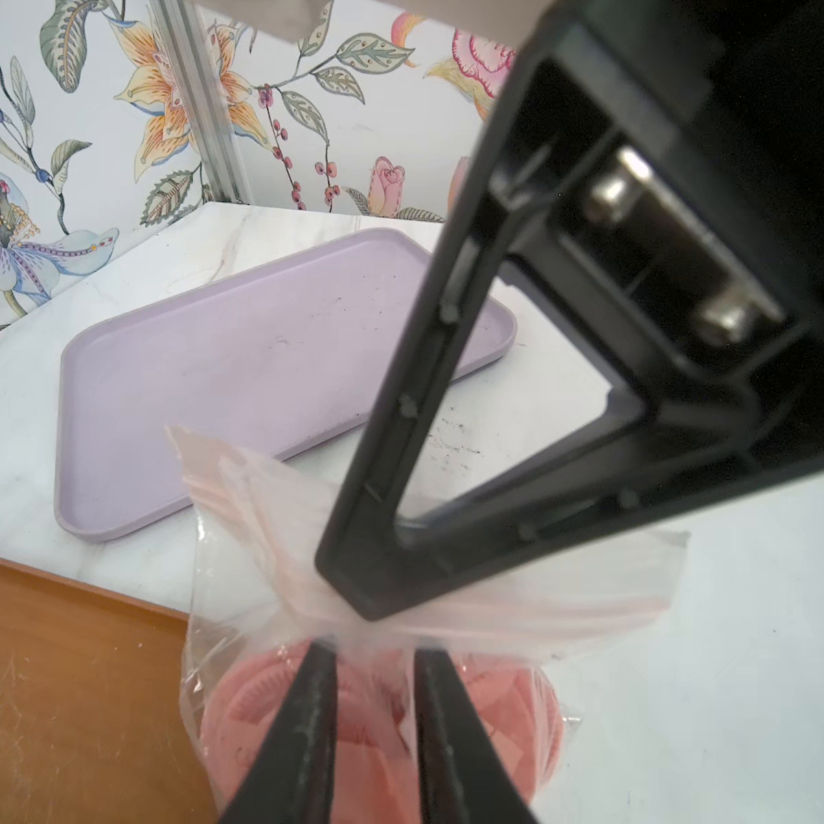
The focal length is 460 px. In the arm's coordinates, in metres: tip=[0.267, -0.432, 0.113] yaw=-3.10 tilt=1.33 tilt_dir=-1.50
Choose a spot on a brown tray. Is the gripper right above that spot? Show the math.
Brown tray: at (48, 705)
Where the gripper would land: (410, 790)
Gap right in the picture ≈ -0.149 m
Gap up in the picture ≈ 0.029 m
Picture right, in the arm's axes = (cos(yaw), sin(yaw)) = (cos(-3.10), sin(-3.10)) = (-0.999, -0.042)
Picture up, in the arm's axes = (-sin(yaw), cos(yaw)) = (0.042, -0.999)
Move = gap right · picture right + gap up · picture up = -0.149 · (-0.999, -0.042) + 0.029 · (0.042, -0.999) = (0.150, -0.023) m
New position = tip + move = (0.267, -0.432) + (0.150, -0.023) = (0.417, -0.455) m
Length of the move = √(0.150² + (-0.023)²) = 0.152 m
Lined up (within 0.02 m)? 0.152 ≥ 0.02, so no
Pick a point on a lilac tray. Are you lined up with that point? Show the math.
Lilac tray: at (254, 358)
Where the gripper would land: (410, 790)
Gap right in the picture ≈ -0.103 m
Gap up in the picture ≈ 0.240 m
Picture right, in the arm's axes = (cos(yaw), sin(yaw)) = (cos(-3.10), sin(-3.10)) = (-0.999, -0.042)
Picture up, in the arm's axes = (-sin(yaw), cos(yaw)) = (0.042, -0.999)
Move = gap right · picture right + gap up · picture up = -0.103 · (-0.999, -0.042) + 0.240 · (0.042, -0.999) = (0.113, -0.235) m
New position = tip + move = (0.267, -0.432) + (0.113, -0.235) = (0.380, -0.667) m
Length of the move = √(0.113² + (-0.235)²) = 0.261 m
Lined up (within 0.02 m)? 0.261 ≥ 0.02, so no
